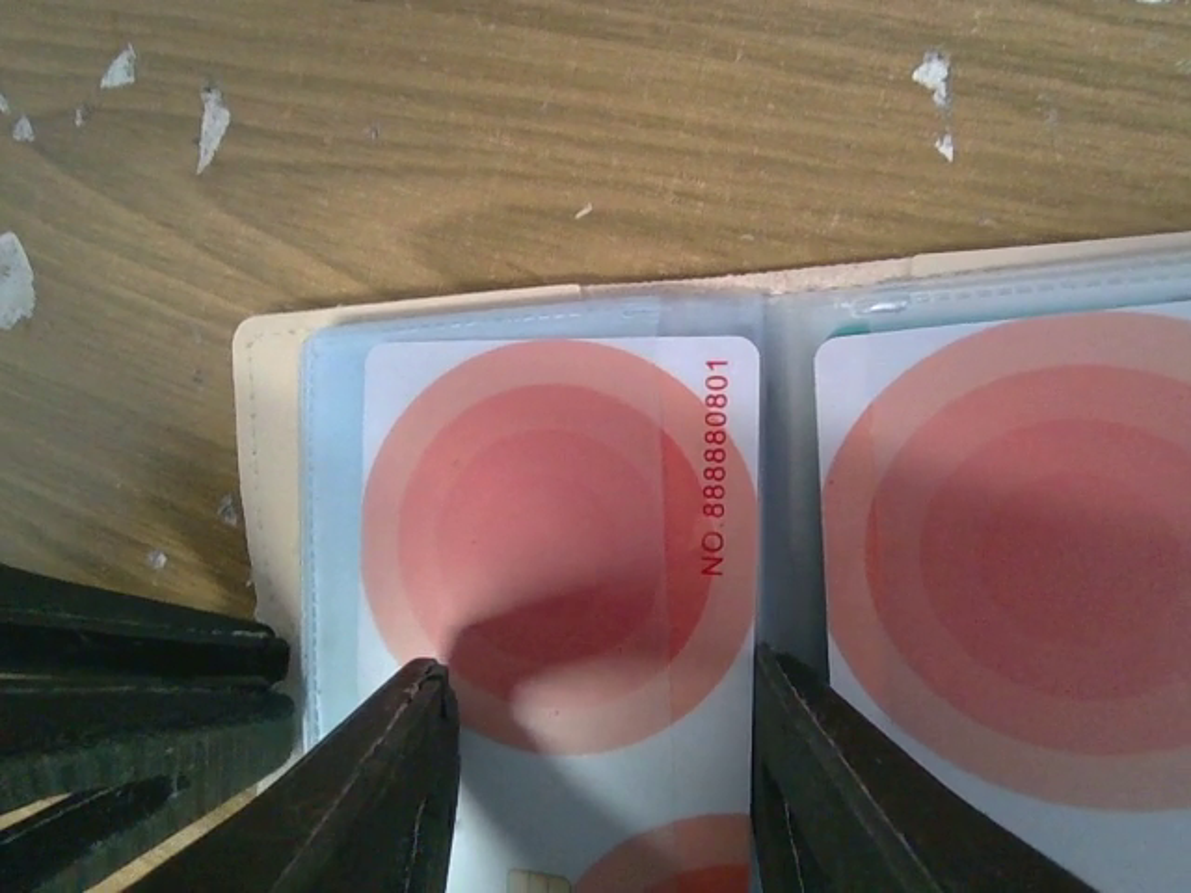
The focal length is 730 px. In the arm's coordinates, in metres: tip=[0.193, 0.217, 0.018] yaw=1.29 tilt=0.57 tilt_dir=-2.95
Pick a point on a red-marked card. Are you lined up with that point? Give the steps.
Red-marked card: pixel (561, 488)
Where the gripper would land: (602, 699)
Error right in the image: about -0.004 m
Error up in the image: about 0.028 m
Image right, in the arm's axes = (cos(yaw), sin(yaw)) = (cos(1.29), sin(1.29)) = (0.277, 0.961)
Image up, in the arm's axes = (-sin(yaw), cos(yaw)) = (-0.961, 0.277)
Move = error right * image right + error up * image up = -0.004 * (0.277, 0.961) + 0.028 * (-0.961, 0.277) = (-0.028, 0.004) m
Target = tip + move = (0.193, 0.217) + (-0.028, 0.004) = (0.165, 0.221) m
Length of the move = sqrt((-0.028)^2 + 0.004^2) = 0.028 m
Lined up (within 0.02 m)? 0.028 >= 0.02, so no
